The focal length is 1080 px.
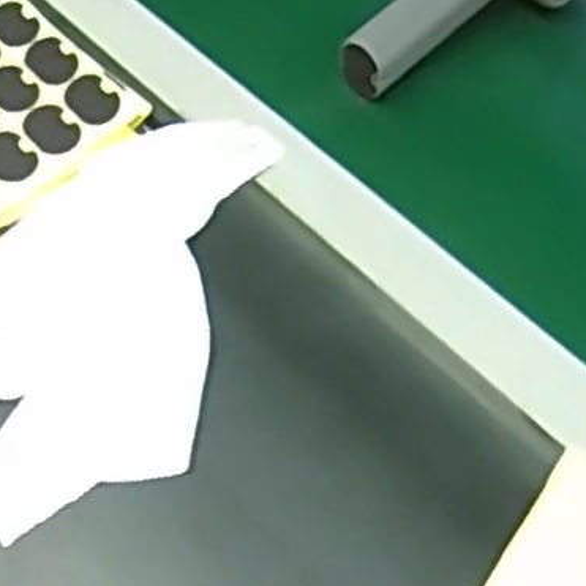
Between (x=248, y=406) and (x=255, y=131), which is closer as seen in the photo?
(x=248, y=406)

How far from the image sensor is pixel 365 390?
0.401 metres

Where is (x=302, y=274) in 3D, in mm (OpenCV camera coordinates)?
(4, -8, 435)

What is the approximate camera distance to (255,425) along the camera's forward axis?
401mm

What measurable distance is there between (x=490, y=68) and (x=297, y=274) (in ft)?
0.570

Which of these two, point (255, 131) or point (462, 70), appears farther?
point (462, 70)

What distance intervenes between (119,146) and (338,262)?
0.107m

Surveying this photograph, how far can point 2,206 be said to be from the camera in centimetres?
45.5

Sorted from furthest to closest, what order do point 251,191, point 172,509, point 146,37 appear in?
1. point 146,37
2. point 251,191
3. point 172,509

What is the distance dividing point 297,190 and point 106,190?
0.080 meters

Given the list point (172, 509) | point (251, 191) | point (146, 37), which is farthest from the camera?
point (146, 37)

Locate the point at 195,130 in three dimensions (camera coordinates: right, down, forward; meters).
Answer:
(-0.042, -0.071, 0.468)

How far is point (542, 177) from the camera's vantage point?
1.730 feet

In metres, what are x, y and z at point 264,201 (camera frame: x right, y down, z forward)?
(-0.012, -0.039, 0.459)

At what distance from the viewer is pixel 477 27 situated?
53.6cm

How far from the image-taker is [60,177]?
46.0 cm

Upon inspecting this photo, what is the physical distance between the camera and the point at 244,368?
41.3 centimetres

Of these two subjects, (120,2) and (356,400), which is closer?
(356,400)

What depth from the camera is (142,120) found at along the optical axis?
47.5 centimetres

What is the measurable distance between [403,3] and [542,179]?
11.3 centimetres

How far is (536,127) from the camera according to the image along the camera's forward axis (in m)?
0.530

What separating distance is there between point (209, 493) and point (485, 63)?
266 mm

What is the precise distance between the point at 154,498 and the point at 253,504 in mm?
36
